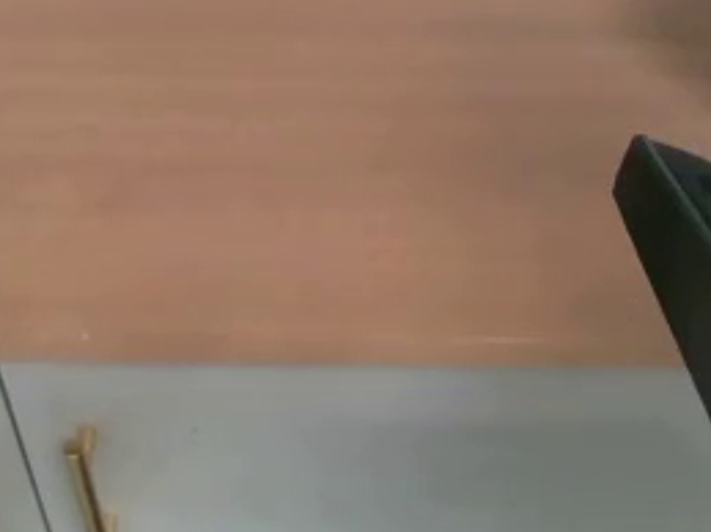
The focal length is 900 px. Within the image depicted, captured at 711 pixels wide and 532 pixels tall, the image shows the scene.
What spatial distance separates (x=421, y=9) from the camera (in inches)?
23.08

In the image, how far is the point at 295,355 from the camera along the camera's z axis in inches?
14.88

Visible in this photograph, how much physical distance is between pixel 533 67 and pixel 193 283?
10.42 inches

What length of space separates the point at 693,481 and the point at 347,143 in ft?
0.85

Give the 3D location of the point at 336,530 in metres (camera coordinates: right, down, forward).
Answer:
(-0.013, 0.153, 0.534)

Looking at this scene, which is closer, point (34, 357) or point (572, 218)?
point (34, 357)

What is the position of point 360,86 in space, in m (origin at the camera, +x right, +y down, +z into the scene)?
(0.002, -0.105, 0.518)

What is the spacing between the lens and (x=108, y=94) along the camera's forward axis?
492 mm

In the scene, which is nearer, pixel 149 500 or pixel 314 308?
pixel 314 308

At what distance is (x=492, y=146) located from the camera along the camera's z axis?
487 millimetres

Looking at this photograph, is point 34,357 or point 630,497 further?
point 630,497

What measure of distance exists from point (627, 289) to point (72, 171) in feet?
0.89

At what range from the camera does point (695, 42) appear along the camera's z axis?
0.58 m

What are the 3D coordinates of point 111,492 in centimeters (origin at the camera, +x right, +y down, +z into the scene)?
(-13.4, 12.4, 48.3)

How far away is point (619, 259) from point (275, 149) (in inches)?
6.93

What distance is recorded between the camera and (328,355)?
1.250 feet

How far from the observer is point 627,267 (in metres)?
0.43

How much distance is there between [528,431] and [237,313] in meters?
0.16

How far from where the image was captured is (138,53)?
525 mm

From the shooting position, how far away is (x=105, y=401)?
41.2 centimetres

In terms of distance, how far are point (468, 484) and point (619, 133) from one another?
20.6cm
